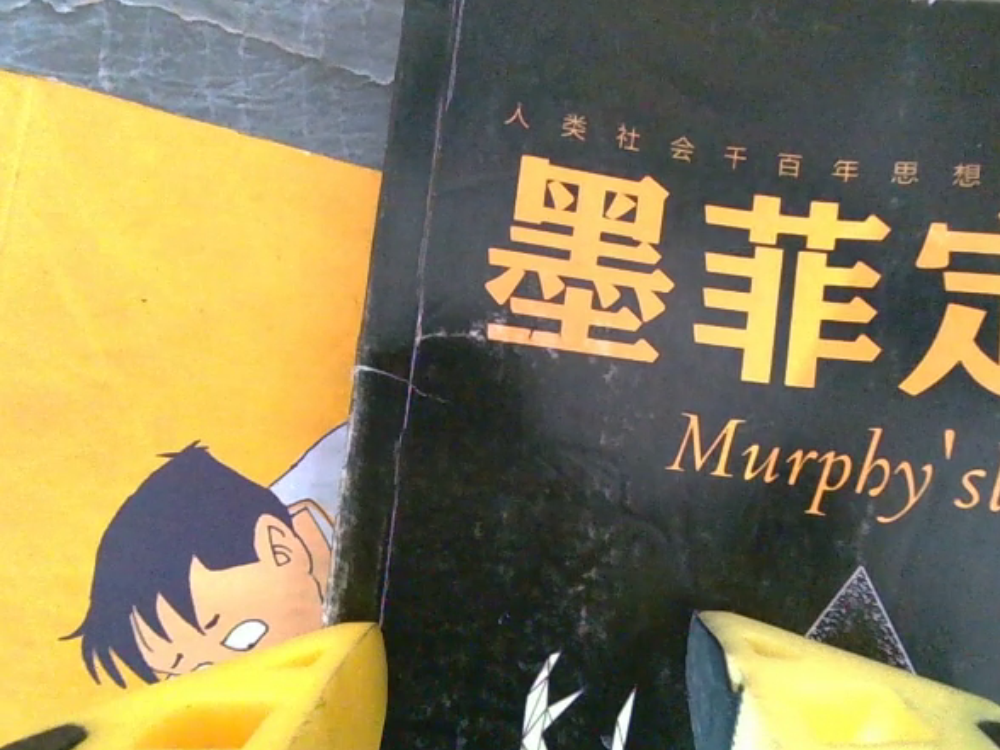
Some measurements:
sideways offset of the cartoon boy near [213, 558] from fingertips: left by 50 mm
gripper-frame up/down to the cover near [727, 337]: up by 35 mm
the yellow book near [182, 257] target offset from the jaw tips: left by 54 mm, up by 48 mm and forward by 28 mm
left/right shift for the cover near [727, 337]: right by 29 mm
